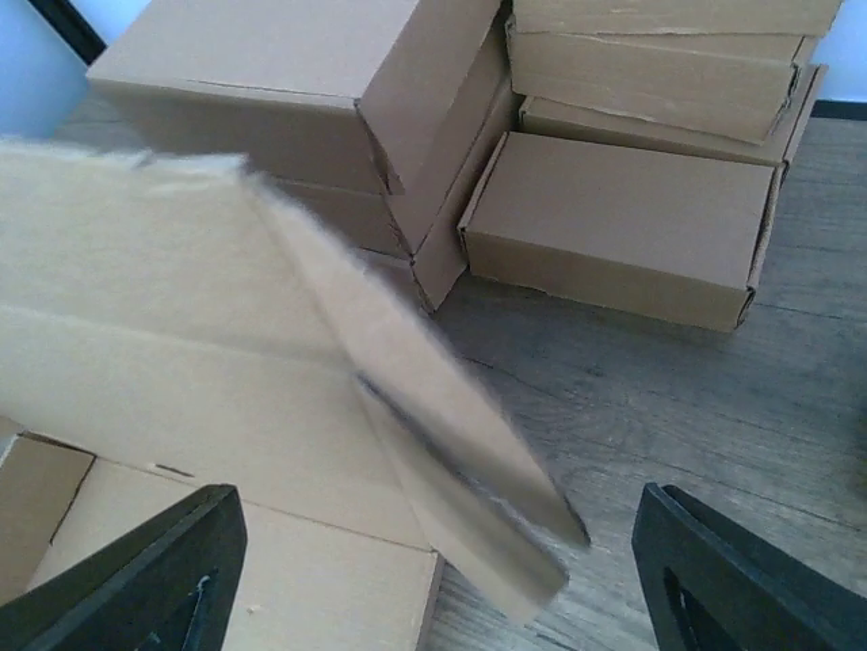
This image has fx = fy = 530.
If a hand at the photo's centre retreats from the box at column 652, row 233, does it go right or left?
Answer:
Left.
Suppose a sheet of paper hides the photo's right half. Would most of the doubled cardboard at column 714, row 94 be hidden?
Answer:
Yes.
